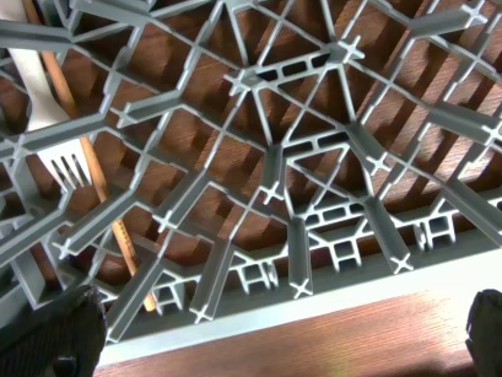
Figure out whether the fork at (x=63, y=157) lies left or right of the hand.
left
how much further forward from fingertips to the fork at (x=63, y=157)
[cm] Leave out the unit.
15.3
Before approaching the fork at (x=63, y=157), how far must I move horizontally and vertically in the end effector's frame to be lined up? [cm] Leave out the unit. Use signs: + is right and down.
(-14.1, 2.9)
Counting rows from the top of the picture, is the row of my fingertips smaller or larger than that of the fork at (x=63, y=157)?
larger
